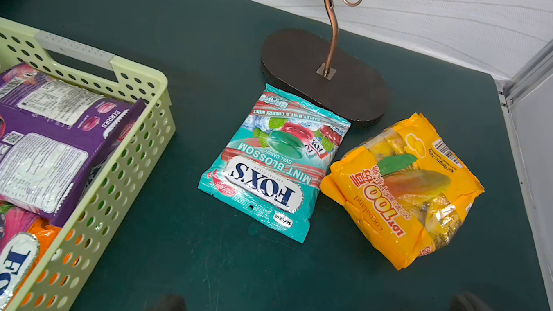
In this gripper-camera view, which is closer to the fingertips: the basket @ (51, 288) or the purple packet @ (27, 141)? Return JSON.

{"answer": "basket"}

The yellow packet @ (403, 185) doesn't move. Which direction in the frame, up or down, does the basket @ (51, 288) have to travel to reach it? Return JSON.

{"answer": "up"}

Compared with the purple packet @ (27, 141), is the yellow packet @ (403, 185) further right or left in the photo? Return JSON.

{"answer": "right"}

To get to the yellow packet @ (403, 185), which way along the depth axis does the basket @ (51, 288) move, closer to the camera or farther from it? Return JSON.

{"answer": "farther"}

